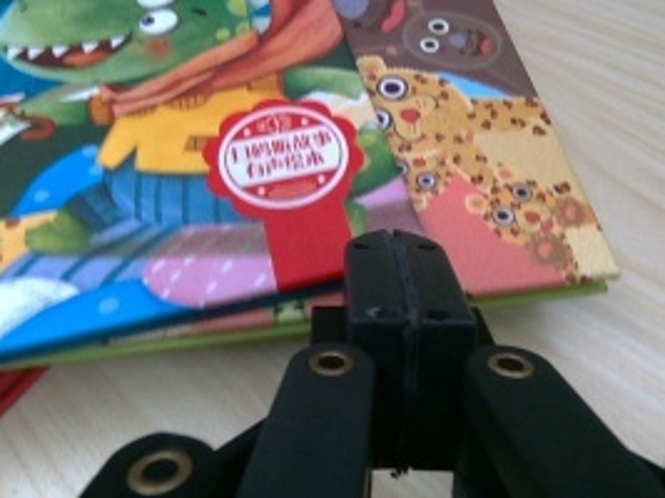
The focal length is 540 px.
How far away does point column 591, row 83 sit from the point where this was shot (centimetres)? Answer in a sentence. From the look of it, point column 591, row 83 is 19.2 cm from the camera.
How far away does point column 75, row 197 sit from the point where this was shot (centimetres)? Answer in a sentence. From the look of it, point column 75, row 197 is 12.6 cm from the camera.
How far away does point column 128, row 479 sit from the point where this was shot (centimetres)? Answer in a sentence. From the look of it, point column 128, row 479 is 5.4 cm from the camera.
